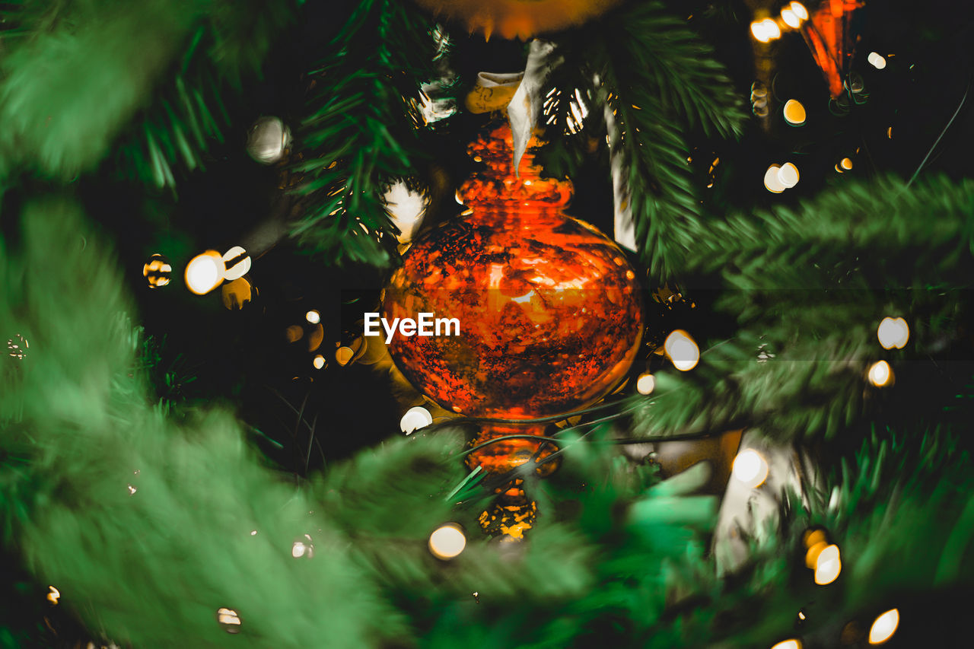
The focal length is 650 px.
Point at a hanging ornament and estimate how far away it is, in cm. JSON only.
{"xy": [514, 308], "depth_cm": 19.1}
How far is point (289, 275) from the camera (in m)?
0.238
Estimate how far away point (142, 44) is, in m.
0.172
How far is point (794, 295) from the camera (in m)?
0.200
